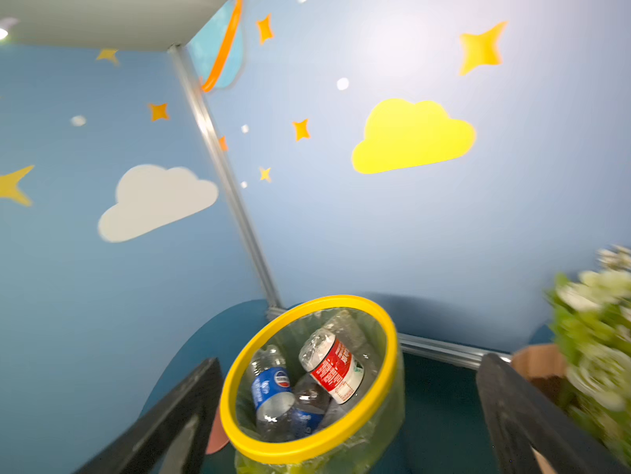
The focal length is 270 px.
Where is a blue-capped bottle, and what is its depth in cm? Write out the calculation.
Position in the image: (272, 392)
Edges: (253, 396), (291, 391)
Size in pixels = √((291 - 253)² + (396 - 391)²) = 38 px
Real size ≈ 5.6 cm
Distance = focal length · real size / size in pixels = 270 · 5.6 / 38 = 39.8 cm
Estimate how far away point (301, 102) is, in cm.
61.8
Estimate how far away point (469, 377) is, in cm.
61.8
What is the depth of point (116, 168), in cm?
62.1
